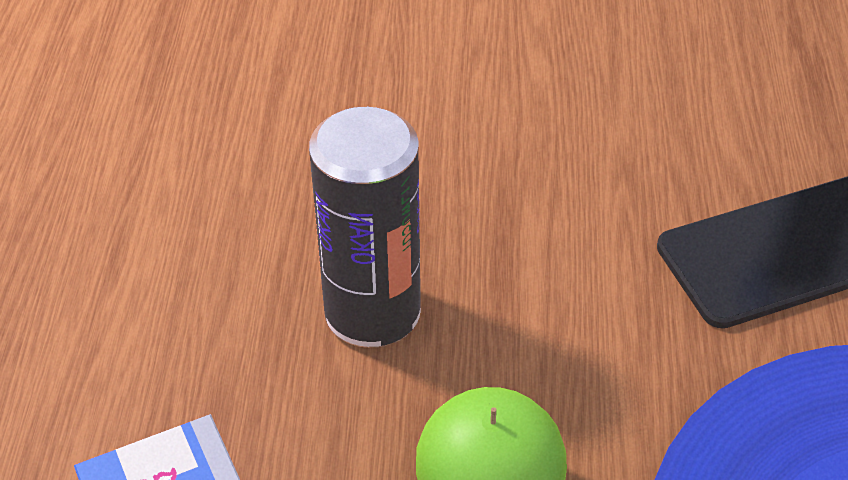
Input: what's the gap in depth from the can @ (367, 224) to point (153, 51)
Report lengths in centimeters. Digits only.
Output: 24.7
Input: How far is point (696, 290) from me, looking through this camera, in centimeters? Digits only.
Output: 76.5
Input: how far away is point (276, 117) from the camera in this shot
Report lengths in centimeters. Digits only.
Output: 87.5
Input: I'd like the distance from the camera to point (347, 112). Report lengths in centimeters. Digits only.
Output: 67.9
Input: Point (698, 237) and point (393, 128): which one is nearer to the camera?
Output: point (393, 128)
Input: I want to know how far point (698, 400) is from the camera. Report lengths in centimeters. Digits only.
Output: 72.5
